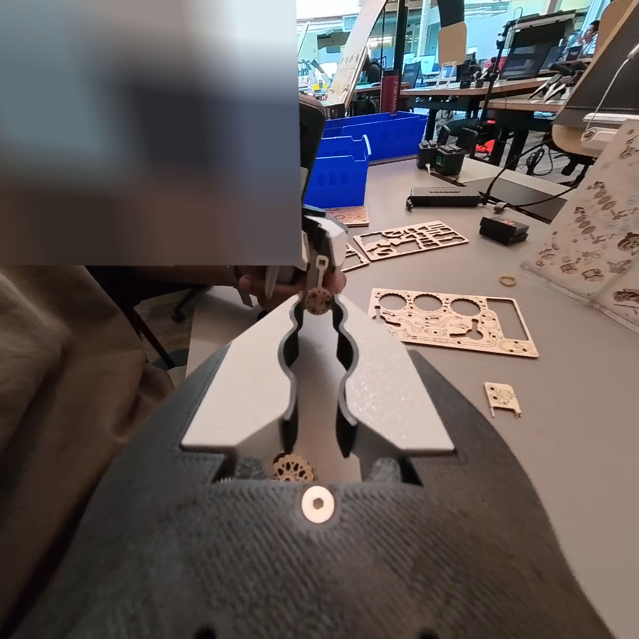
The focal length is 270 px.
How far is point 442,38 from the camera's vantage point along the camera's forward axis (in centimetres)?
211.2

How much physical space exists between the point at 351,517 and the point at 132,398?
0.262 m

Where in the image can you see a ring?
(507, 279)

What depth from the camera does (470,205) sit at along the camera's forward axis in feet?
1.744

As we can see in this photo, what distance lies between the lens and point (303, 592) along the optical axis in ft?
0.132

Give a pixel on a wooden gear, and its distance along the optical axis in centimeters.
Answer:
[294,468], 18.2 centimeters

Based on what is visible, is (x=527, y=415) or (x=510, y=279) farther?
(x=510, y=279)

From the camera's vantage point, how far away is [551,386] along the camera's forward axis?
23.3 cm

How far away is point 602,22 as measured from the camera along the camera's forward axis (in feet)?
4.067

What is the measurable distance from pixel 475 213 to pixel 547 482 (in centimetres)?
47.7

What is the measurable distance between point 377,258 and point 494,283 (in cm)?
15.8

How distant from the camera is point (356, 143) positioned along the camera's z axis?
661mm

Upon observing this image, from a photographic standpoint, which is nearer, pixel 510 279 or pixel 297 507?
pixel 297 507

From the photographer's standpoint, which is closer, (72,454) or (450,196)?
(72,454)

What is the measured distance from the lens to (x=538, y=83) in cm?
192.6

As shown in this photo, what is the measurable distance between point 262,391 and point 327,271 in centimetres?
8.9

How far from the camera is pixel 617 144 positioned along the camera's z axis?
10.53 inches

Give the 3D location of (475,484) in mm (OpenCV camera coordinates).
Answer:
(33, 35, 57)

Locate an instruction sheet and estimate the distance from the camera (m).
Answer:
(594, 242), 0.290 m

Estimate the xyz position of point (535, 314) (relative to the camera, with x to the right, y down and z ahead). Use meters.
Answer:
(0.241, -0.005, 0.299)
